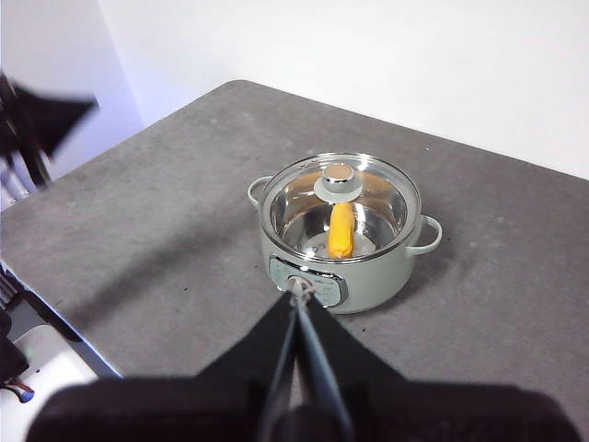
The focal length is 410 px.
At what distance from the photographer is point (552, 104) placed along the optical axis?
772 millimetres

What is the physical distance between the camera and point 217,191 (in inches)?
33.73

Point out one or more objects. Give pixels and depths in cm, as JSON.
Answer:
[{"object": "table", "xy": [157, 231], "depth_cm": 78.5}, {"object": "lid", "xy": [340, 197], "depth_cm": 57.5}, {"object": "corn", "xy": [340, 231], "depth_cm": 62.6}]

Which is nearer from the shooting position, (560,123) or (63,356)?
(63,356)

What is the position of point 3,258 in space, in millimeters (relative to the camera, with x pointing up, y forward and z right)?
(-71, 765, -549)

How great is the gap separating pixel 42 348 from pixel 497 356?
0.658 metres

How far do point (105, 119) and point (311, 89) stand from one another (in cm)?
86.0

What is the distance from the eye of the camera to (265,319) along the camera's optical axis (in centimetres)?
10.5

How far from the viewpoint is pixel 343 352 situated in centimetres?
9.0

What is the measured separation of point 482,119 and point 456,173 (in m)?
0.132

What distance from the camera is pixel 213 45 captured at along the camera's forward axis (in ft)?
3.917

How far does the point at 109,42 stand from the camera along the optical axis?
1416mm

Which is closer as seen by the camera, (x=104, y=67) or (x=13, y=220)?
(x=13, y=220)

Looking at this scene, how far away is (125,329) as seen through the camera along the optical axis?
0.641m

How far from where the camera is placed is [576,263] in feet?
2.194

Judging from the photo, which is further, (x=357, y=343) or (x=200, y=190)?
(x=200, y=190)

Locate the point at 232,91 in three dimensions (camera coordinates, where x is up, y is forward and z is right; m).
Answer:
(0.357, 1.158, -0.193)

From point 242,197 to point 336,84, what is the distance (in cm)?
40.4
